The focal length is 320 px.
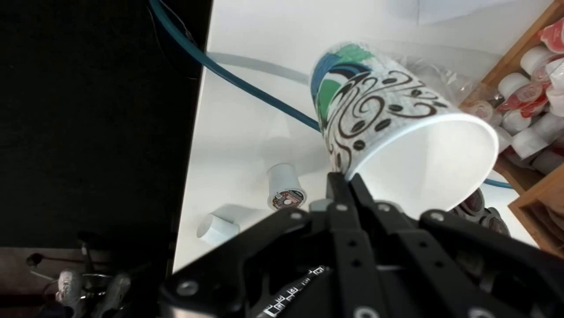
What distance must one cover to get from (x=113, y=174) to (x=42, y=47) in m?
0.642

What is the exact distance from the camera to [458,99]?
0.373m

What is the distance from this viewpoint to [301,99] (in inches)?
14.06

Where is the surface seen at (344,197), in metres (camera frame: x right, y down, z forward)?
(0.026, 0.016, 0.138)

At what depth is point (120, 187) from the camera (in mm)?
1624

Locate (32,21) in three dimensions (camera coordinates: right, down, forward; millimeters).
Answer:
(-809, -447, 1040)

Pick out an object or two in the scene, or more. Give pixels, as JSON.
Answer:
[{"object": "thick blue-grey cable", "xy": [269, 101]}]

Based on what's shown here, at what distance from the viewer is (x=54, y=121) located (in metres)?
1.316

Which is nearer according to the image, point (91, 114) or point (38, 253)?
point (91, 114)

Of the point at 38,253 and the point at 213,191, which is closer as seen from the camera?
the point at 213,191

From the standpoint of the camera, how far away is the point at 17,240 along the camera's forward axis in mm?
1795

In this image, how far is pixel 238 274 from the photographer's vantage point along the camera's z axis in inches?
3.61

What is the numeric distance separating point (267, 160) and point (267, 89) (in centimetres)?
10.5

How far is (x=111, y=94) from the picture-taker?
4.159ft

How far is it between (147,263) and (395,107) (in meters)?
2.223

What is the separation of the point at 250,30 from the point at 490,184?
1.458ft

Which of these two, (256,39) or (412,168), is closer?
(412,168)

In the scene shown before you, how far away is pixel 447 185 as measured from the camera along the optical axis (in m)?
0.195
